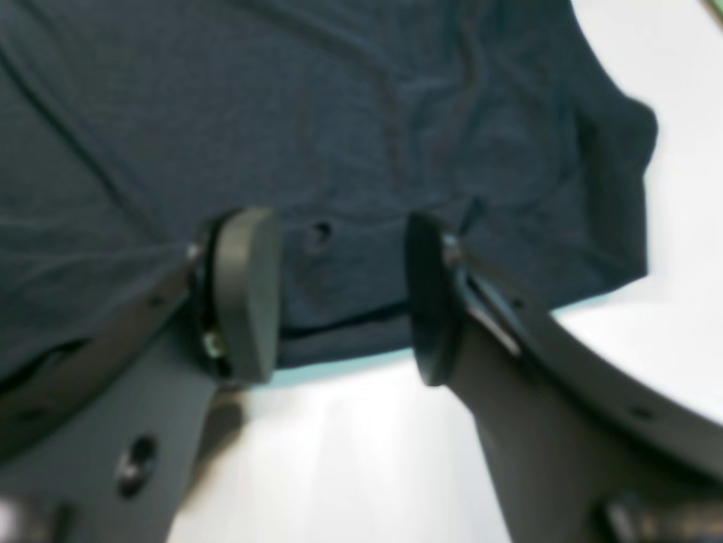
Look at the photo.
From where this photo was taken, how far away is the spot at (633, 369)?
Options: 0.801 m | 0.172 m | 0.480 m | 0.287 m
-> 0.172 m
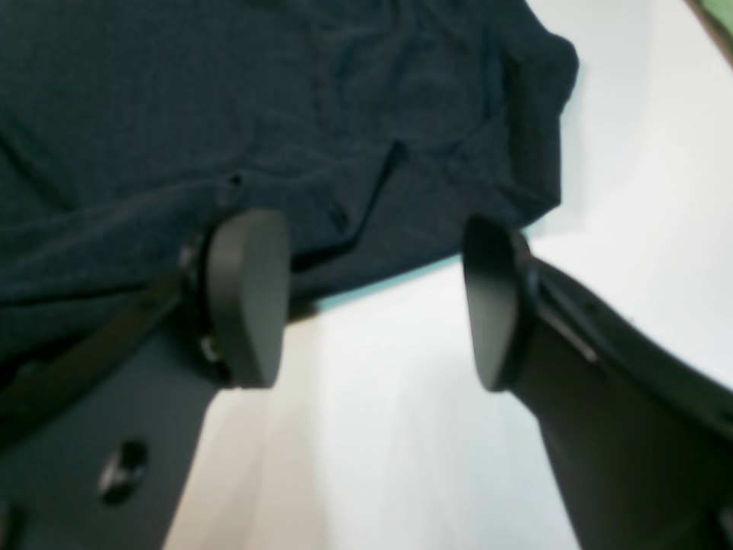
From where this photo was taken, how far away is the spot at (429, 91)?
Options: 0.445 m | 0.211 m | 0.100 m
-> 0.211 m
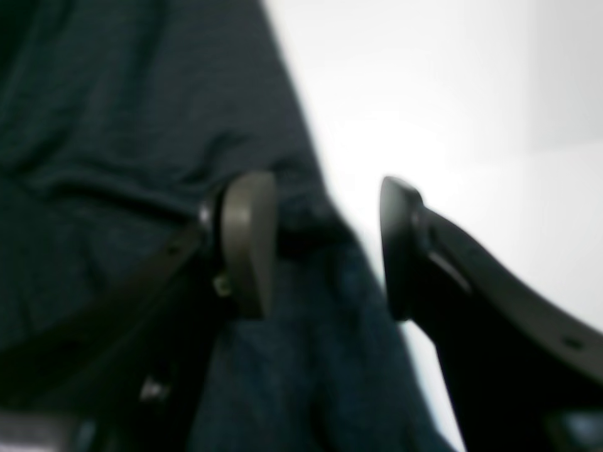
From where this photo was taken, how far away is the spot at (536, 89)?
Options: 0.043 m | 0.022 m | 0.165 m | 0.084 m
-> 0.165 m
